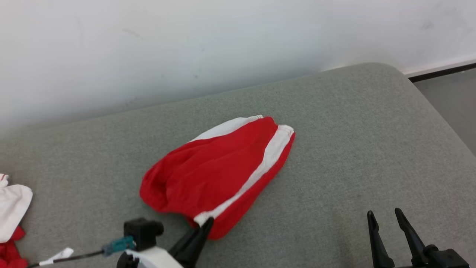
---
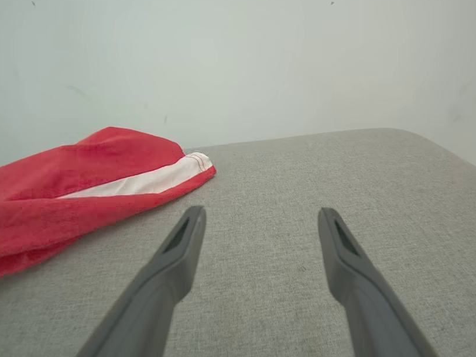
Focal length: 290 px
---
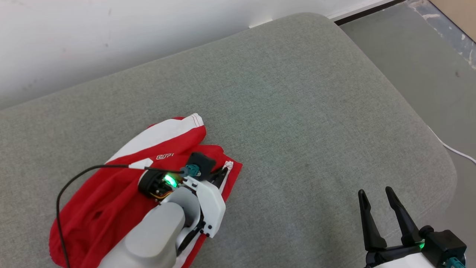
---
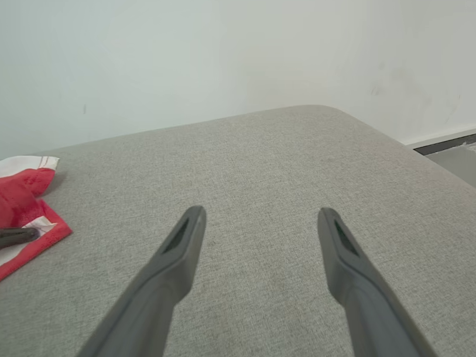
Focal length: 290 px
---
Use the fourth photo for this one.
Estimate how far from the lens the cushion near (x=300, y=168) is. 0.301 m.
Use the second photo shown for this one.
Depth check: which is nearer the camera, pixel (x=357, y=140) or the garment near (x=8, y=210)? The garment near (x=8, y=210).
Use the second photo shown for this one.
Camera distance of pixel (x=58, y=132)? 0.637 m.
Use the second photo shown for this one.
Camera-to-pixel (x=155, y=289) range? 0.073 m.
